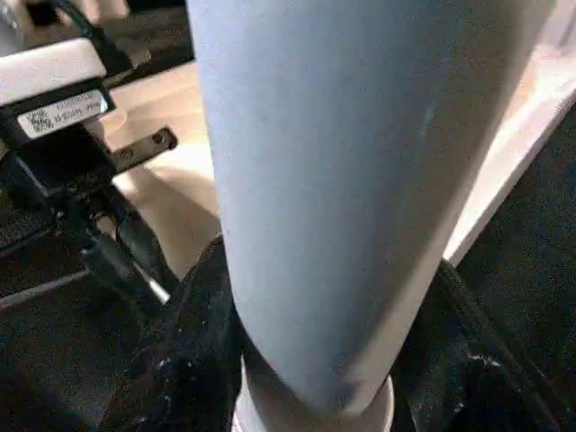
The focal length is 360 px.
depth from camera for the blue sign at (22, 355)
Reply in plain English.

I'd need a view that shows the blue sign, and this one doesn't.

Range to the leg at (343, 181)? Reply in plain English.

That's 4.7 cm.

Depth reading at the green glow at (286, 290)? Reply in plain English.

This image doesn't seem to have a green glow in it.

